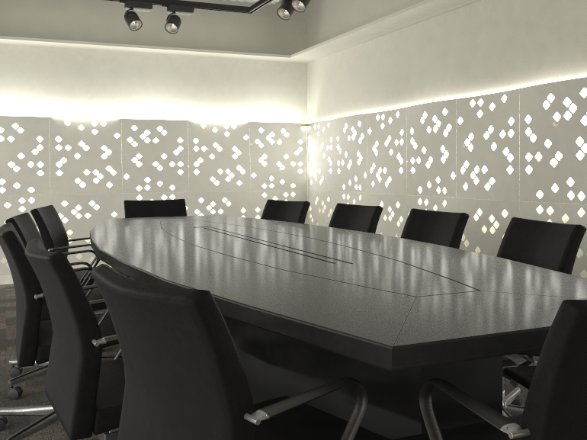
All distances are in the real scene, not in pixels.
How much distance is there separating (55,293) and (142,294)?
61cm

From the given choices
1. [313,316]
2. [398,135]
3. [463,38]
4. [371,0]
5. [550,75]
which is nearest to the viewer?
[313,316]

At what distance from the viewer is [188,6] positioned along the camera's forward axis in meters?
4.53

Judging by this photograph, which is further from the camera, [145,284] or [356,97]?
[356,97]

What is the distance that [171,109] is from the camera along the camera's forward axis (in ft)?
20.4

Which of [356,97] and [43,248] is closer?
[43,248]

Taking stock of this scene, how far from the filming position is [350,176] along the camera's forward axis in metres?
5.85

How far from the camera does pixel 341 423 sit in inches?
58.8

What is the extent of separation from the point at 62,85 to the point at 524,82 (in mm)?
3869

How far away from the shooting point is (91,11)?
5.88 metres

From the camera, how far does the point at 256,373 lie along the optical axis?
6.62ft

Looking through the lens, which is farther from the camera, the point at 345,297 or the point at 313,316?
the point at 345,297

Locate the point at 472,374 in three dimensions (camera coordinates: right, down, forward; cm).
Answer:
(40, 35, 154)

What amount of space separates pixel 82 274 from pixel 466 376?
8.73ft

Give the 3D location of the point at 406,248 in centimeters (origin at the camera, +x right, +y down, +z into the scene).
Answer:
(41, 10, 246)

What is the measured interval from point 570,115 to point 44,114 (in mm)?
4240

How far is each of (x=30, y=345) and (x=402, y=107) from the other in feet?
11.8

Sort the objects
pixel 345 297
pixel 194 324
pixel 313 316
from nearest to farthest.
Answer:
1. pixel 194 324
2. pixel 313 316
3. pixel 345 297

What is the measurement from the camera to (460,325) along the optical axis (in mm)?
1248

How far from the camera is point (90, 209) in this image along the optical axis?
5.84 m

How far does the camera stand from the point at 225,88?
6402mm

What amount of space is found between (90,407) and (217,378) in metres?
0.67

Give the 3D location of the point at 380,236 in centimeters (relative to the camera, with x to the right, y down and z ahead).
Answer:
(38, 7, 295)
